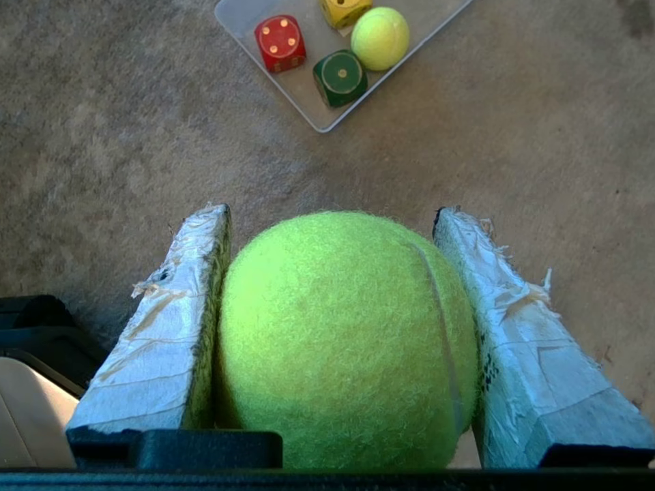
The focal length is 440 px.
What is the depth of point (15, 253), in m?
0.58
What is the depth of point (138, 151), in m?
0.56
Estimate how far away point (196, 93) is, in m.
0.55
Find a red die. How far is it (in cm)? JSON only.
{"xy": [280, 43], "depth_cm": 49.1}
